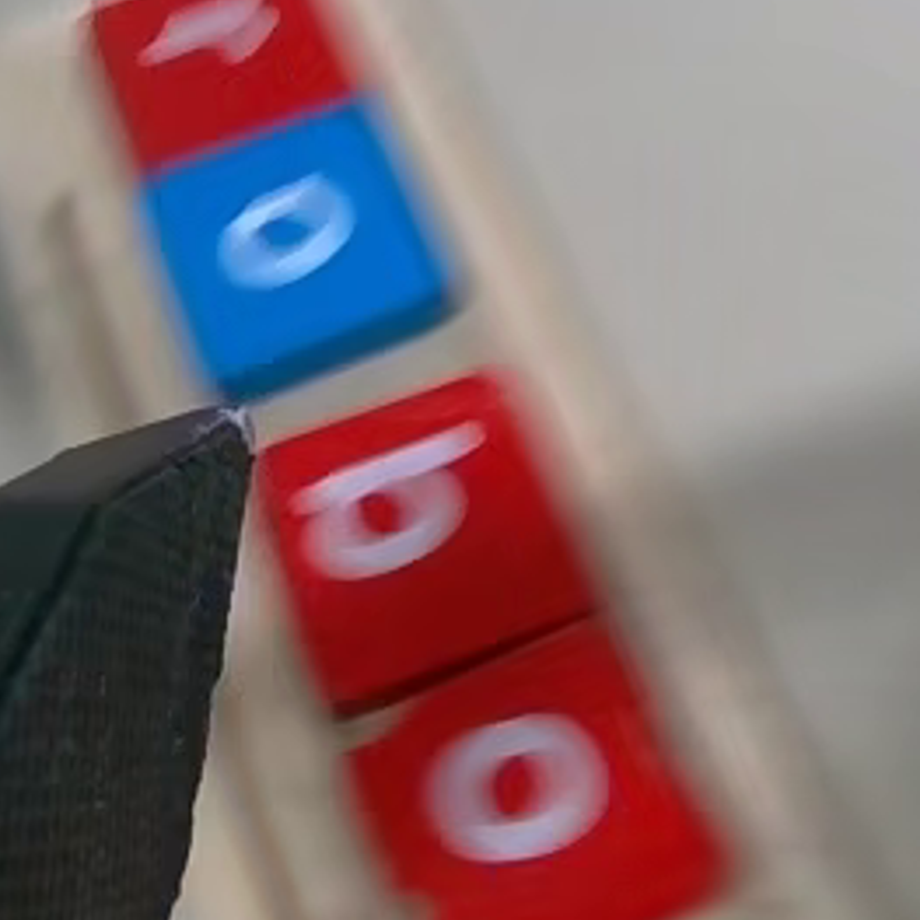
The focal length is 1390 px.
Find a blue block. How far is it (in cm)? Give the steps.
Pixel: (295, 246)
Opposite edges: (178, 299), (411, 203)
Apparent size = sqrt((411 - 178)**2 + (299 - 203)**2) = 252 px
True size ~ 3.0 cm
Depth = focal length * true size / apparent size = 1390 * 3.0 / 252 = 16.5 cm
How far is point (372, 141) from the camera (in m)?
0.173
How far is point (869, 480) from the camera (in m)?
0.158
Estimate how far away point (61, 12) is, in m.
0.190
